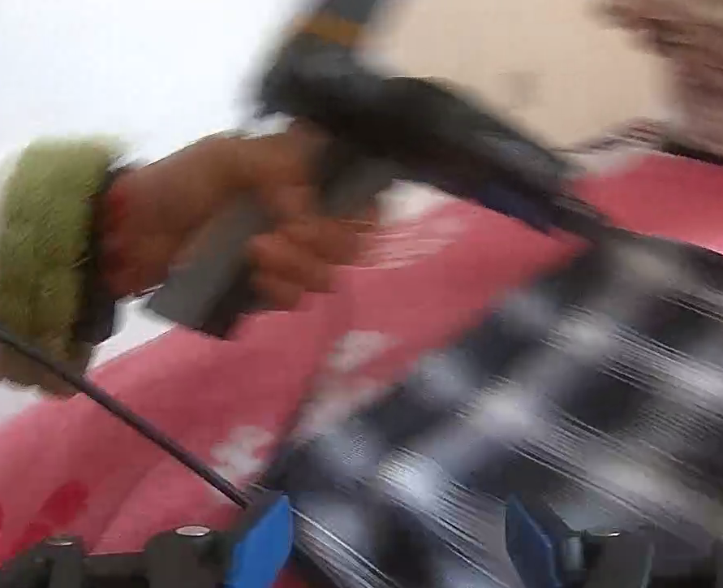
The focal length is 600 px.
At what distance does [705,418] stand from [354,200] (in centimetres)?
16.9

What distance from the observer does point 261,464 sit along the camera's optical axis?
0.890 feet

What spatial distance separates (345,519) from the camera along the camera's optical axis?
0.747ft

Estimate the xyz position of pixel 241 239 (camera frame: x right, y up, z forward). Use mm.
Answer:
(-48, 22, 243)

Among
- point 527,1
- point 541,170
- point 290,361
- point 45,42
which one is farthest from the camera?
point 527,1

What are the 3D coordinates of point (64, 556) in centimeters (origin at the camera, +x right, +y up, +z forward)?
(-4.6, -3.8, 7.8)

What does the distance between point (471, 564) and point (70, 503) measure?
21.6 centimetres

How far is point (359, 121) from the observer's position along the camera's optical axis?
23.0cm

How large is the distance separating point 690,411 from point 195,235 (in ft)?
0.71

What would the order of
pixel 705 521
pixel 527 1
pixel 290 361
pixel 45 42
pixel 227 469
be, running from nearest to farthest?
1. pixel 705 521
2. pixel 227 469
3. pixel 290 361
4. pixel 45 42
5. pixel 527 1

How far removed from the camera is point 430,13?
109.8cm

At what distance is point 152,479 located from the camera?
0.932ft

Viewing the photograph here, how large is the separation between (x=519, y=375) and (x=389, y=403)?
0.201ft

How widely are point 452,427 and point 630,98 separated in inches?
54.38

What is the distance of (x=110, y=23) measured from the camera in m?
0.88

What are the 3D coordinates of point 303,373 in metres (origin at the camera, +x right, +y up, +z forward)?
(-0.031, -0.042, 0.325)

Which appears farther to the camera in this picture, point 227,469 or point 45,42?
point 45,42

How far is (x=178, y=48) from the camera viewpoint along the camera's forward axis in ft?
3.11

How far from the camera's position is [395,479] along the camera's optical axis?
0.24 m

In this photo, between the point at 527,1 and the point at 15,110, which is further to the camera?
the point at 527,1

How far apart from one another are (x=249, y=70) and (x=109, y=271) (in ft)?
2.78

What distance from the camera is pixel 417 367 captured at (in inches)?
11.60
